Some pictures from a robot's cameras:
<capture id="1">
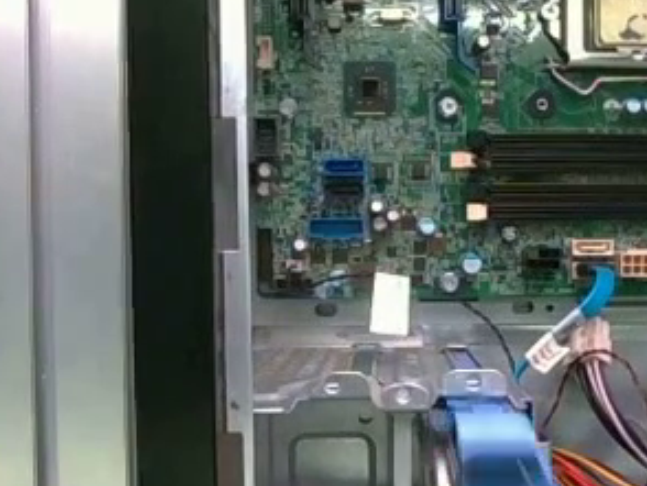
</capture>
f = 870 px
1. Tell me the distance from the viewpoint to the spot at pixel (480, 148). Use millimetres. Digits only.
354
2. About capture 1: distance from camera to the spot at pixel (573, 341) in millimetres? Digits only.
360
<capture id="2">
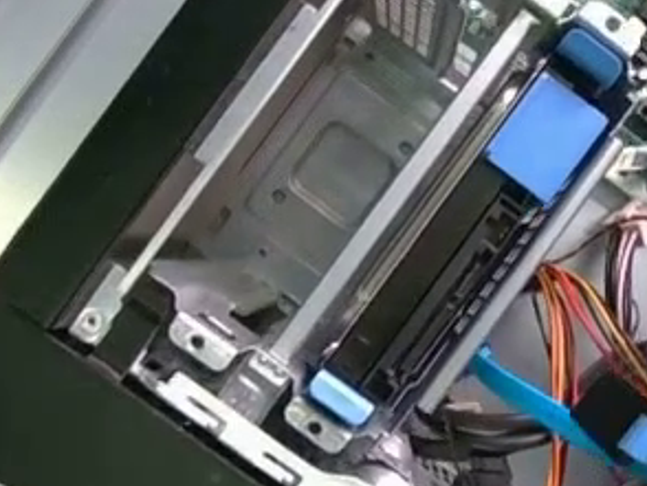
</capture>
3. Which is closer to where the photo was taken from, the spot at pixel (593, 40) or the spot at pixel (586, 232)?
spot at pixel (593, 40)
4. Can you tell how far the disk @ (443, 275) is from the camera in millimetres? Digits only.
221
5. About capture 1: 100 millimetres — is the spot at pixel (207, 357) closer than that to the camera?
Nope
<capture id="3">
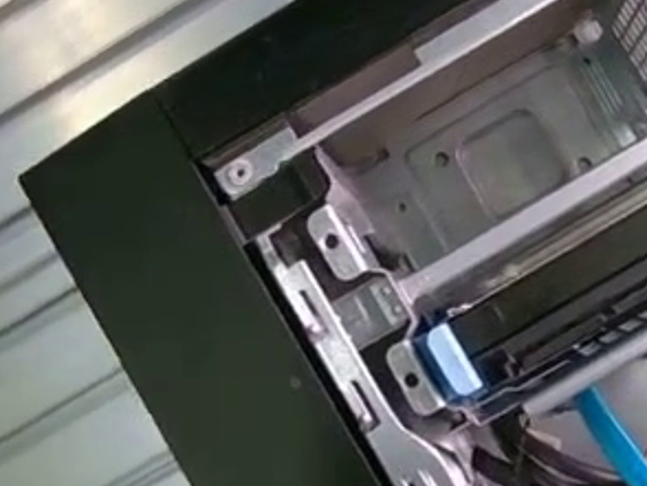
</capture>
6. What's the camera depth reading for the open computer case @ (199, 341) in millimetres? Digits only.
188
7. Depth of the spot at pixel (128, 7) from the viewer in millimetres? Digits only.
384
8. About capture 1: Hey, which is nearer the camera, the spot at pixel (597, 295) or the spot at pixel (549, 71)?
spot at pixel (597, 295)
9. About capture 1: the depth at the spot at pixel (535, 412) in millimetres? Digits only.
367
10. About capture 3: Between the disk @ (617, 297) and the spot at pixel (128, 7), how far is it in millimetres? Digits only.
266
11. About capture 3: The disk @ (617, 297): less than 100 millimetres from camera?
Nope
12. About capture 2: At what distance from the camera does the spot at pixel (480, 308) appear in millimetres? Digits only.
225
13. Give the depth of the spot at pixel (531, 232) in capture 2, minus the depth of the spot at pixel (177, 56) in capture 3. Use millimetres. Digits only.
-154
